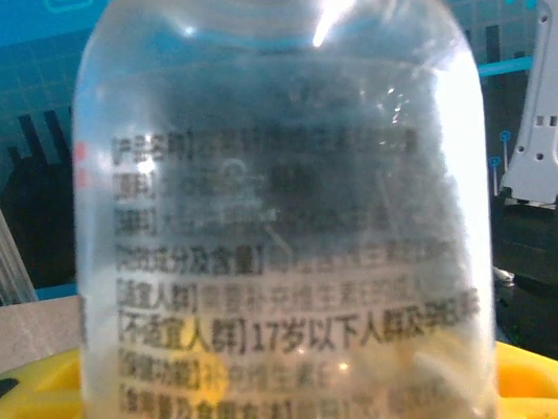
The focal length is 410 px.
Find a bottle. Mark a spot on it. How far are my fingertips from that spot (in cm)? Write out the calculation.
Where the fingertips would meet: pixel (300, 342), depth ~ 9.3 cm
Bottle: pixel (281, 193), depth ~ 4.8 cm
Ahead = object depth - fingertip depth = 4.8 - 9.3 = -4.5 cm
Right of the fingertips ~ -0.3 cm
Down from the fingertips ~ -3.4 cm
Total distance = sqrt(ahead**2 + right**2 + down**2) = sqrt((-4.5)**2 + (-0.3)**2 + (-3.4)**2) = 5.6 cm
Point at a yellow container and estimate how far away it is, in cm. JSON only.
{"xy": [551, 406], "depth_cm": 5.2}
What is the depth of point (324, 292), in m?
0.048
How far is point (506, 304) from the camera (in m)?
0.428
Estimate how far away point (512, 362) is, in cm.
6.4
